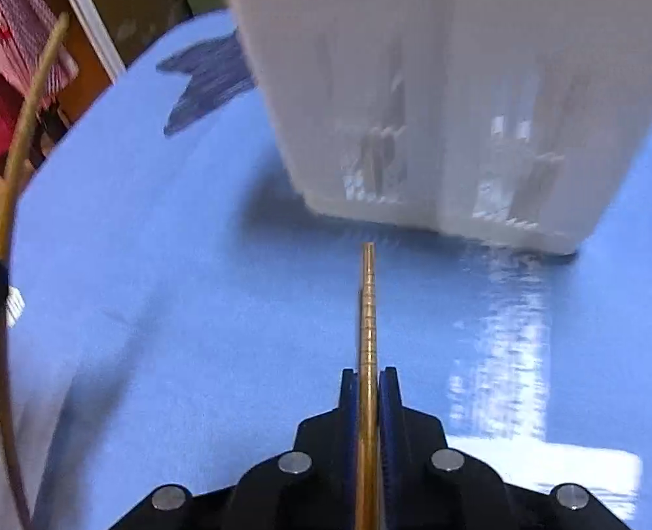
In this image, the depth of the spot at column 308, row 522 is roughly 0.066 m.
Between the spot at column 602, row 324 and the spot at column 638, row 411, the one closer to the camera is the spot at column 638, row 411.
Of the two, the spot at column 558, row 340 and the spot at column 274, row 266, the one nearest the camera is the spot at column 558, row 340.
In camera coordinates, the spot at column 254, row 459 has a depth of 0.140 m.
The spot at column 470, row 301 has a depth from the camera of 0.157 m.
